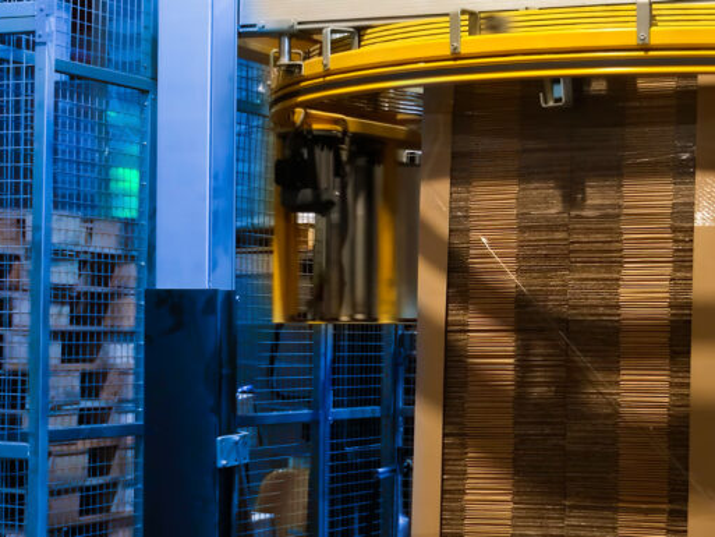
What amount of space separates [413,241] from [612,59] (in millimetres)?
2666

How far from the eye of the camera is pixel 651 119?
6.78 metres

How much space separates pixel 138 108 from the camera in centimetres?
890

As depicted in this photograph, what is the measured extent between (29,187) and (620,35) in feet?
13.7

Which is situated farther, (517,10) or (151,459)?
(151,459)

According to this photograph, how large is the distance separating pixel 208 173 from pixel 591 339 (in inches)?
117

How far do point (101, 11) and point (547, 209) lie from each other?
3423 mm

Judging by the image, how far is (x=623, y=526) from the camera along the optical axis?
6876 mm

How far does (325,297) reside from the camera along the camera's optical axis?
28.6 feet

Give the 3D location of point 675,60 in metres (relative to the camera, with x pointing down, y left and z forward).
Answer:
(-1.02, -1.55, 6.37)

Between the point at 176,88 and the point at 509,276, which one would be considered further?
the point at 176,88

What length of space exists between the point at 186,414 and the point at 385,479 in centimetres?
259

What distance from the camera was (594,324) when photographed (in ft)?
22.6

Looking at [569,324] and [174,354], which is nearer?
[569,324]

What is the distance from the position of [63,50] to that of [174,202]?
3.74 ft

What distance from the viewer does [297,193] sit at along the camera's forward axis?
8548mm

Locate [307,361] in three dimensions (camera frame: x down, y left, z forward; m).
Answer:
(0.69, 0.36, 10.01)

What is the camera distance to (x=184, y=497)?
27.8 ft

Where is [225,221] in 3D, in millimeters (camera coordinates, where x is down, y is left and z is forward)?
(-306, 843, 8785)

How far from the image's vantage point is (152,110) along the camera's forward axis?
8.88 meters

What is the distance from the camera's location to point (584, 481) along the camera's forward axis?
22.9ft
